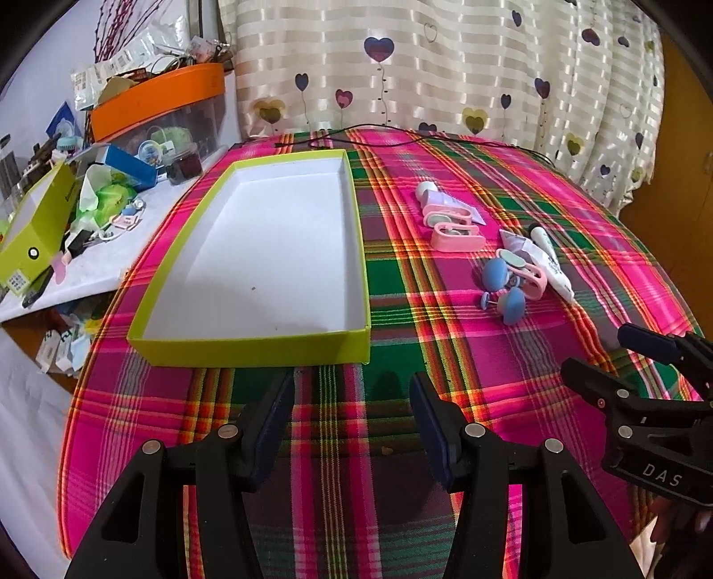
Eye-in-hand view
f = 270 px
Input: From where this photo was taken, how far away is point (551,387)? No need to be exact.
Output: 0.14 metres
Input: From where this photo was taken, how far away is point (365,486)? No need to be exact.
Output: 0.11 metres
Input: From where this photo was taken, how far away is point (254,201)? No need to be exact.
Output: 0.29 metres
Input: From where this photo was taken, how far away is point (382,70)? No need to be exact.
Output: 0.43 metres
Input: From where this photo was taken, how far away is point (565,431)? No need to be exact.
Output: 0.12 metres
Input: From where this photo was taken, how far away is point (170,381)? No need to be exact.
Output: 0.14 metres
